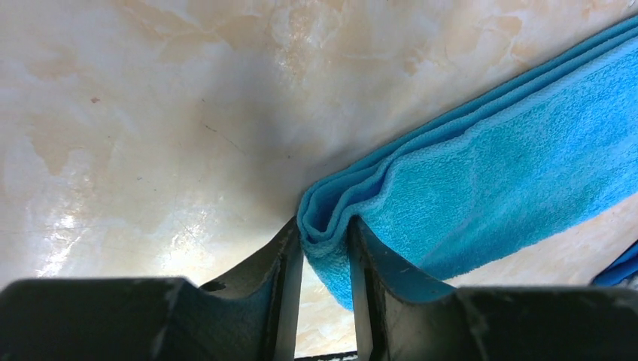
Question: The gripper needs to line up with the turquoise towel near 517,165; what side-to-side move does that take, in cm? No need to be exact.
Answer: 10 cm to the right

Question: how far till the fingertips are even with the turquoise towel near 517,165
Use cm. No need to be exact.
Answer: approximately 3 cm

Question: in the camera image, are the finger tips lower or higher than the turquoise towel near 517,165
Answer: lower

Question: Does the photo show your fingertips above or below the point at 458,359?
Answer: above

